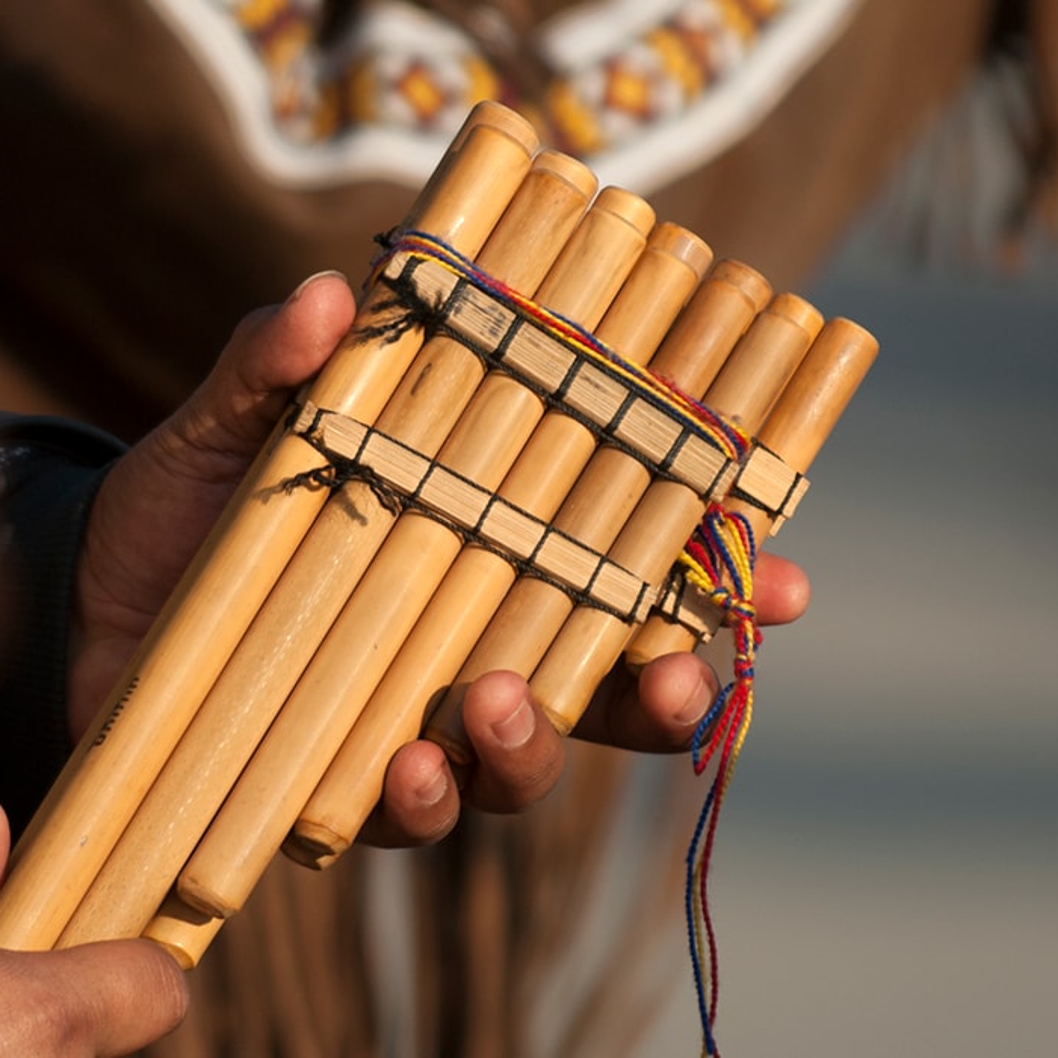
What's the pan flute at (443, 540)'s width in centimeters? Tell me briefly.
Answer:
Something like 13.6 cm.
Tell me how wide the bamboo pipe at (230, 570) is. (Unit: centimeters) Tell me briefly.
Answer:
1.8 cm
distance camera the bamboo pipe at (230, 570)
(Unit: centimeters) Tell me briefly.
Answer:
86.2 cm from the camera.
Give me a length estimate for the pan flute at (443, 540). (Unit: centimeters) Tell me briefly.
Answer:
Around 25.6 cm long.
